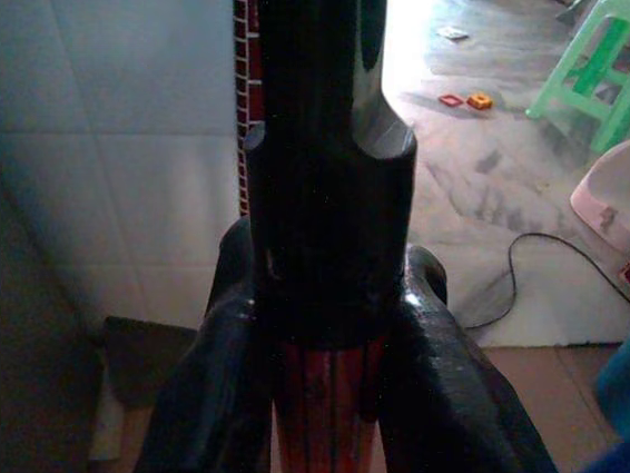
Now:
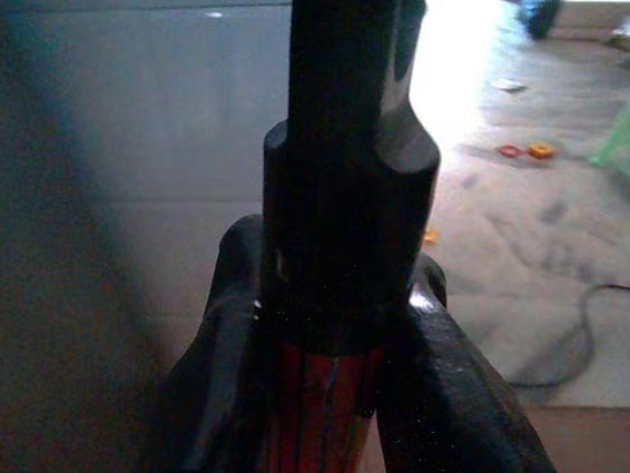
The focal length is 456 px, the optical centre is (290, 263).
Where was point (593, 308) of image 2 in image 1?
[520, 255]
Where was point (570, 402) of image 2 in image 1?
[493, 343]
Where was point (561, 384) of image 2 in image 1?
[486, 327]
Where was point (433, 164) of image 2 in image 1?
on the gripper
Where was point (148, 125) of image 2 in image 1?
[46, 40]
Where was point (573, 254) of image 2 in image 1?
[504, 203]
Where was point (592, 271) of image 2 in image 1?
[521, 219]
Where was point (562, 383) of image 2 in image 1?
[487, 326]
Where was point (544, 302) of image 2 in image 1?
[476, 249]
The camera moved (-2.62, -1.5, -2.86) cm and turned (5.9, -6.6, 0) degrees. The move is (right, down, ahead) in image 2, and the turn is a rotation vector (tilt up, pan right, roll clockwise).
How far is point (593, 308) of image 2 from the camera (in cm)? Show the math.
Same point in image 1: (520, 255)
Lens distortion: small
Corrected for the turn = (520, 255) rotated by (-5.9, 6.6, 0) degrees = (591, 303)
Shift in y = 303 − 308 = -5 px, too small to triangulate
Estimated depth ≈ 111.6 cm
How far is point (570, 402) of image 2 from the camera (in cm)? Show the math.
Same point in image 1: (493, 343)
Lens distortion: small
Corrected for the turn = (493, 343) rotated by (-5.9, 6.6, 0) degrees = (566, 399)
Shift in x = 566 − 570 = -4 px, too small to triangulate
Estimated depth ≈ 93.2 cm
